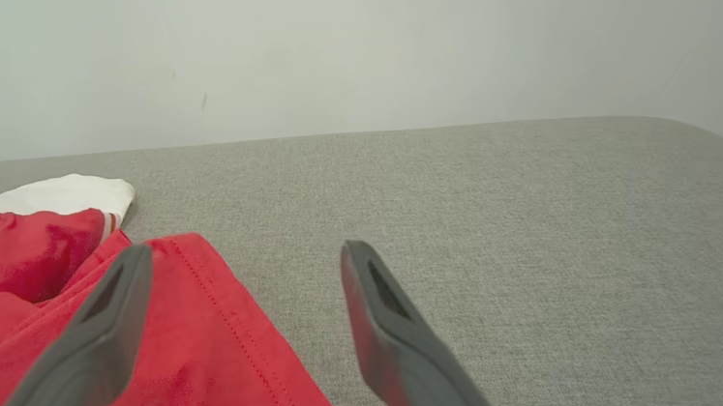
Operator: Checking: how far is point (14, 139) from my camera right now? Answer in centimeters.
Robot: 57.3
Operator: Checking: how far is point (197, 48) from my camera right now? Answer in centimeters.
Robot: 55.6
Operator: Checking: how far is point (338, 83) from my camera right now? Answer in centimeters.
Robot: 59.1
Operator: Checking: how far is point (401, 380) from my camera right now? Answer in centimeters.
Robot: 7.8
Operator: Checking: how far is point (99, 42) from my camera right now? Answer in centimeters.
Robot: 53.7
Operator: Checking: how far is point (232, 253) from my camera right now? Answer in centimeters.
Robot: 26.9
